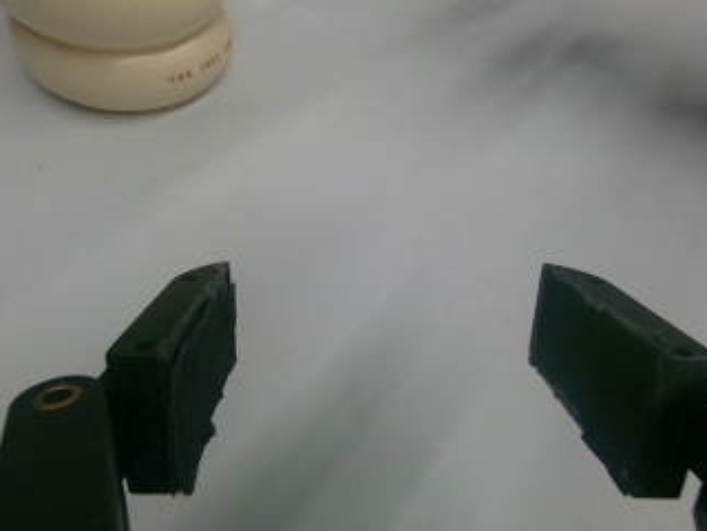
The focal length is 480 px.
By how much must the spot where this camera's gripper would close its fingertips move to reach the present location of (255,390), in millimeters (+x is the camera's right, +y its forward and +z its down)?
(-41, 53, 36)

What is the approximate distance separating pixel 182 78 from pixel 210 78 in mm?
19

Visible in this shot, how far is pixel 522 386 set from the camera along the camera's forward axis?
0.187 metres

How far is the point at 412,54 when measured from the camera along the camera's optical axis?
0.303 meters

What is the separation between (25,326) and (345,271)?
0.120m

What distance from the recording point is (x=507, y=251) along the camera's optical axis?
224 millimetres

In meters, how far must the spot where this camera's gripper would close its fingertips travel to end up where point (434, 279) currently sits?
0.098

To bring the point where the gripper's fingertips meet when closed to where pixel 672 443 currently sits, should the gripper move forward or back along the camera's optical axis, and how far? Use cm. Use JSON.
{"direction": "back", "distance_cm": 4.2}

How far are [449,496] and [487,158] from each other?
17.2 cm

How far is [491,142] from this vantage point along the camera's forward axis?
267 millimetres

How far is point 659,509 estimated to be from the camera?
0.554 ft

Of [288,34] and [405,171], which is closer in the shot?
[405,171]

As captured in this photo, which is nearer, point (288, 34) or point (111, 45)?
point (111, 45)

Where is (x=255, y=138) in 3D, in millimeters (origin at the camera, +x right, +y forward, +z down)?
(-49, 236, -63)

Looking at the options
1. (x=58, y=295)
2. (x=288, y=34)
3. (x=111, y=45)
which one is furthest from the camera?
(x=288, y=34)

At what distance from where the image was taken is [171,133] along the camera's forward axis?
0.228 meters

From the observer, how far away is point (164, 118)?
0.233 m

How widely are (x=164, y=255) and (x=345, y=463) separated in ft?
0.348

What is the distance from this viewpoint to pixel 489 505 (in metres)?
0.160

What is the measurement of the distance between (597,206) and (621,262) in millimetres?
35

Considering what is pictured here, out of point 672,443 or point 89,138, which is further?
point 89,138

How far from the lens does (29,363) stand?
0.159 metres

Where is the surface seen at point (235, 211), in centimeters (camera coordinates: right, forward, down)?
(-5.2, 20.9, -2.4)

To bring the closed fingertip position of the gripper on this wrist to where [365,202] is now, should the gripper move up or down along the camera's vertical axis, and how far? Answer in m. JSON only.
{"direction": "up", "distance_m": 0.037}

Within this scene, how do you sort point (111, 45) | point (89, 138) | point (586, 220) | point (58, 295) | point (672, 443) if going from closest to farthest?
point (672, 443)
point (58, 295)
point (111, 45)
point (89, 138)
point (586, 220)

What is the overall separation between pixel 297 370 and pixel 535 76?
25.5 centimetres

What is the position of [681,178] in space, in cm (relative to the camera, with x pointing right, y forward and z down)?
(19.0, 28.0, -5.1)
